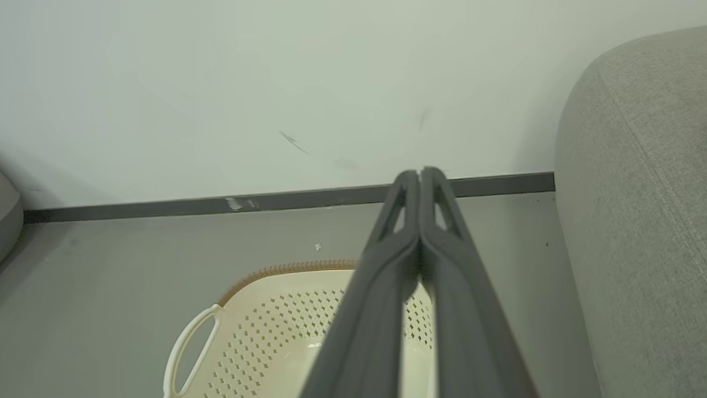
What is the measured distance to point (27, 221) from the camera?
1.149 meters

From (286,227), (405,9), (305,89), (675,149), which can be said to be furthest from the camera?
(286,227)

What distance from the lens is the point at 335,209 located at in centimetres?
83.4

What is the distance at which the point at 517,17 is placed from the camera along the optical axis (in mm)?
496

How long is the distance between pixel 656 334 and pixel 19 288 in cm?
116.1

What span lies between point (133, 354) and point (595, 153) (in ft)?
2.465

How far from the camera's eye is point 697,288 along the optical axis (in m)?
0.203

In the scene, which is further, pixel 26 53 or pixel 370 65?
pixel 26 53

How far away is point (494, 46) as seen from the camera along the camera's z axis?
0.531 m

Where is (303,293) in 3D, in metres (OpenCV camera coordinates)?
(-0.065, 0.127, 0.564)

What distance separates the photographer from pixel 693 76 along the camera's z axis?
28.3 centimetres

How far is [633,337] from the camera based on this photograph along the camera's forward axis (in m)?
0.255

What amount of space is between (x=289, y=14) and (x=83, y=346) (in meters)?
0.675

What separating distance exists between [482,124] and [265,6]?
14.90 inches

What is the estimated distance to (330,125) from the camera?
0.705m

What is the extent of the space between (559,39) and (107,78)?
77.0 centimetres

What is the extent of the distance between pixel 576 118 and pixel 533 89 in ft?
0.557

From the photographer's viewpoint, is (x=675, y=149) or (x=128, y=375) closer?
(x=675, y=149)

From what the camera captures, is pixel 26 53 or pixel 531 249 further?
pixel 26 53

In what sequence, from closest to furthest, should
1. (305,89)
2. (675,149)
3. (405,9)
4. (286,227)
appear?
(675,149)
(405,9)
(305,89)
(286,227)

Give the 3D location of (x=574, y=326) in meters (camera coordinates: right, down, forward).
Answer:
(0.296, 0.172, 0.515)

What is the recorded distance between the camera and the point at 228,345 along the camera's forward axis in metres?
0.538

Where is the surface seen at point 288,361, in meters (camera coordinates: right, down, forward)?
(-0.091, 0.233, 0.608)
